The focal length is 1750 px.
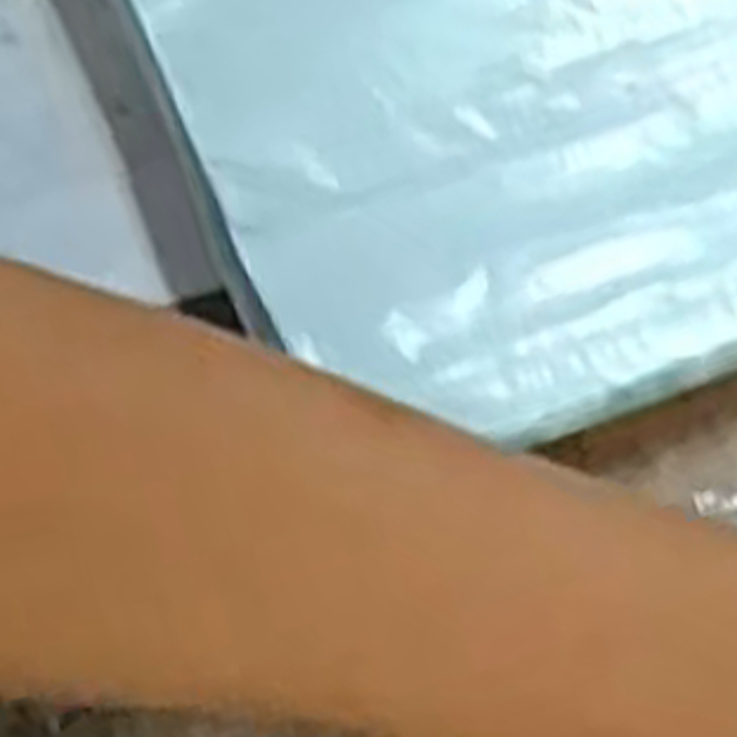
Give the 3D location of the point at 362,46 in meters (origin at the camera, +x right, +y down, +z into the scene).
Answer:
(-0.003, -0.153, 0.832)

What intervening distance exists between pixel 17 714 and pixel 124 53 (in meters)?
0.32

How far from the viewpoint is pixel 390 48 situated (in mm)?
830

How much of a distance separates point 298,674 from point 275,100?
0.50 m

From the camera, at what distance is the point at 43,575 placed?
0.33 metres

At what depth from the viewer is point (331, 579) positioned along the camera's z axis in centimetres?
33.6

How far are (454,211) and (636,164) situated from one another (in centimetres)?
8.5

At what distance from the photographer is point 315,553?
33.7 centimetres

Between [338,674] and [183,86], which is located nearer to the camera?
[338,674]

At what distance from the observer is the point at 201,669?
33.8cm

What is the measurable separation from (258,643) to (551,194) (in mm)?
464

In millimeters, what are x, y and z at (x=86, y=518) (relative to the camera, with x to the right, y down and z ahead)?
(-53, 28, 335)

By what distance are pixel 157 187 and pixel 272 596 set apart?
485mm

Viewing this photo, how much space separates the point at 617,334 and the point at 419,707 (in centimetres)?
41.4

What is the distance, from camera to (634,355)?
2.389 ft

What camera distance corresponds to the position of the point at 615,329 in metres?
0.73

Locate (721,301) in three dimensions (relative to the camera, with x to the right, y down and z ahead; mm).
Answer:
(151, -29, 744)

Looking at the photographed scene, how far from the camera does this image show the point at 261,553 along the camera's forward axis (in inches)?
13.27

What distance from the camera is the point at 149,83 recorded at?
0.83m

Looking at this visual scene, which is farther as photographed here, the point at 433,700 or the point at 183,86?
the point at 183,86
